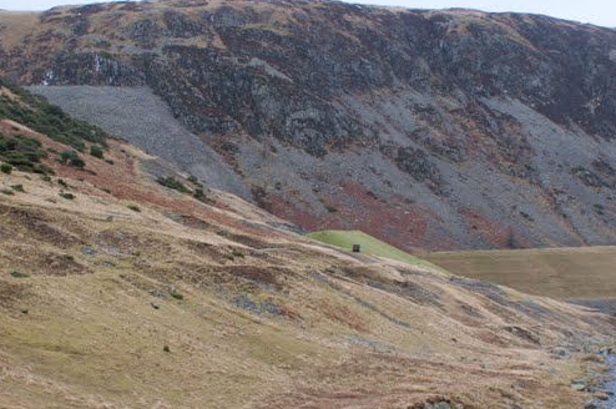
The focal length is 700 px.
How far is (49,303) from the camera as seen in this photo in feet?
106

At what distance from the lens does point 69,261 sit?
39477 millimetres

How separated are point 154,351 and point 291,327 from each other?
13223 millimetres

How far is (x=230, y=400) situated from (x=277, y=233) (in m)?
44.9

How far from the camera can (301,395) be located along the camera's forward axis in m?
31.9

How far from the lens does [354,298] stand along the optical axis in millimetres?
54579

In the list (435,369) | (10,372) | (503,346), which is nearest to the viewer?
(10,372)

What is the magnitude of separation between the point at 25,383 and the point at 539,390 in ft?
97.6

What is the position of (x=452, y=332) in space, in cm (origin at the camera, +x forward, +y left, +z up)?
(5658, -1126, -1019)

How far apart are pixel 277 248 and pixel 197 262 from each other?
52.8 feet

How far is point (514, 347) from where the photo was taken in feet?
195

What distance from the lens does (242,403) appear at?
29.0 meters

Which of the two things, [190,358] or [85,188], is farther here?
[85,188]

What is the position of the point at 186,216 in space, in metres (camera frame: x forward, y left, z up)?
(65.13, 11.52, -1.16)

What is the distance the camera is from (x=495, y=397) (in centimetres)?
3747

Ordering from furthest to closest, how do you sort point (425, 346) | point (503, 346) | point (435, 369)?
point (503, 346) > point (425, 346) > point (435, 369)

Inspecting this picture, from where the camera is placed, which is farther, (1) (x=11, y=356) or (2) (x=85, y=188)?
(2) (x=85, y=188)

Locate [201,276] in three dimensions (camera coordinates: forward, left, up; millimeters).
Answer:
(45441, 7058, -4730)

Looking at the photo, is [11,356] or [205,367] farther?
[205,367]

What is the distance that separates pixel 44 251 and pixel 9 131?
39061 mm

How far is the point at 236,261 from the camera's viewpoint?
5130cm

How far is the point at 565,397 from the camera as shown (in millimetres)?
41600

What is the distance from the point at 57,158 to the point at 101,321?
4213 cm
